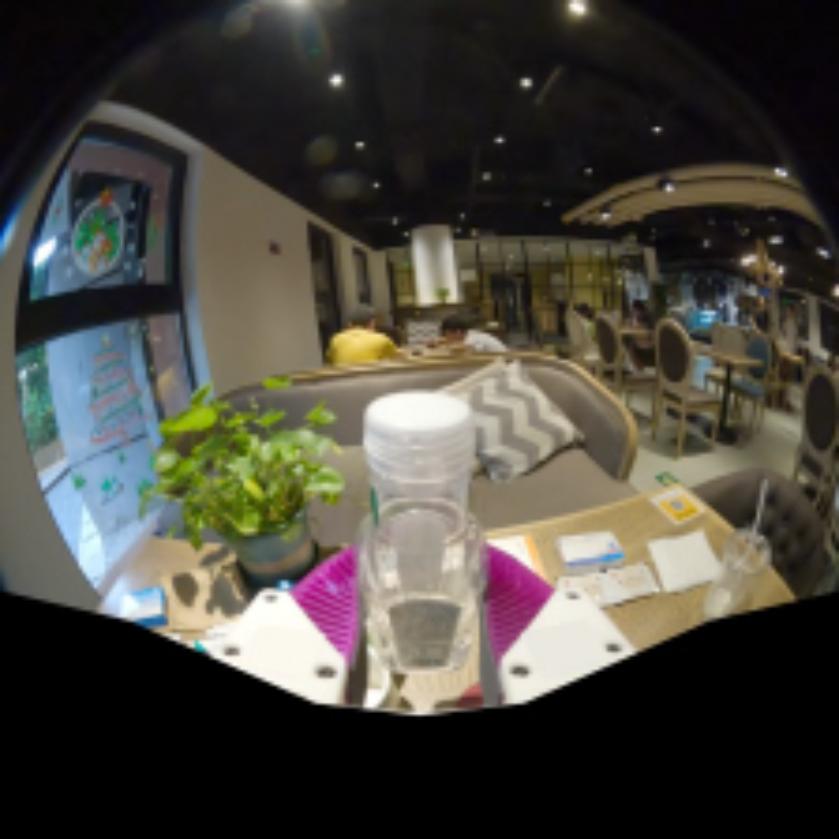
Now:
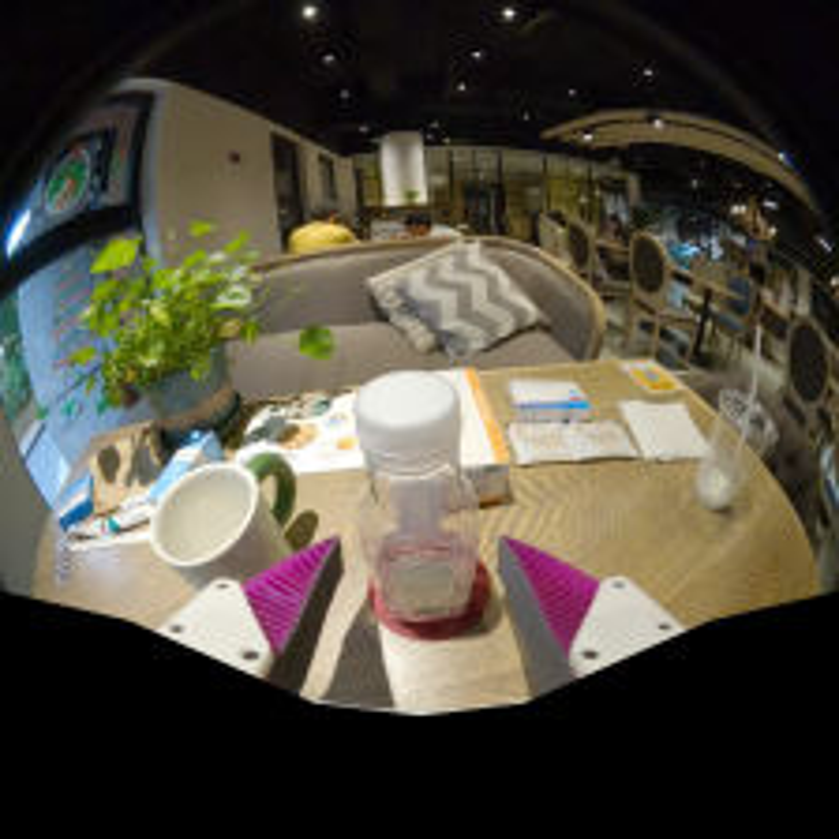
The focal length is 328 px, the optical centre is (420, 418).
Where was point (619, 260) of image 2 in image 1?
[645, 346]
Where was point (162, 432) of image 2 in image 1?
[244, 572]
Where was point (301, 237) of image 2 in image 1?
[342, 343]
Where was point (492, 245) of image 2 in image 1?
[529, 362]
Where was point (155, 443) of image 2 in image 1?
[236, 580]
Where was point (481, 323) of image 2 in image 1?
[522, 447]
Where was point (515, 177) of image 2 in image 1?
[540, 266]
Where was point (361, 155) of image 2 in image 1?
[393, 249]
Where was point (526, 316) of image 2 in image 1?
[563, 436]
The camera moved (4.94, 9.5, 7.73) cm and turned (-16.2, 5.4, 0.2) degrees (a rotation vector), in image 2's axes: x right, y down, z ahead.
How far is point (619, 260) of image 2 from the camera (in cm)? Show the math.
In image 1: (645, 346)
Lens distortion: too large to triangulate
Estimated depth ≈ 306.9 cm
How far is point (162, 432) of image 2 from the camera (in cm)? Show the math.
In image 1: (244, 572)
Lens distortion: too large to triangulate
Estimated depth ≈ 34.1 cm
